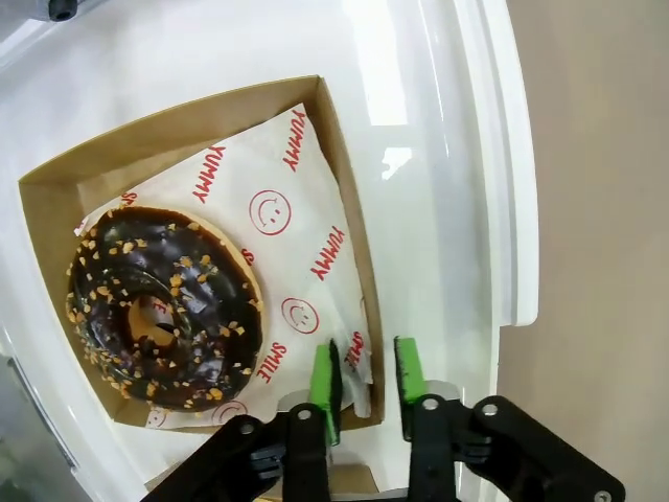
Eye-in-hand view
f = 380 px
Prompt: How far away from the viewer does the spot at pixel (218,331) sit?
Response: 0.13m.

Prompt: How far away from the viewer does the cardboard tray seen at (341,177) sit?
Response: 0.14m.

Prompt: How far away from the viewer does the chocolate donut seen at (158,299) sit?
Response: 0.15m.

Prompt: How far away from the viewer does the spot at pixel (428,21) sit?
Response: 0.12m.

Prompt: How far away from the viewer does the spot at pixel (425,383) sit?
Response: 0.12m.

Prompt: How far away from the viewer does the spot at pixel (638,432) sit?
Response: 0.18m.

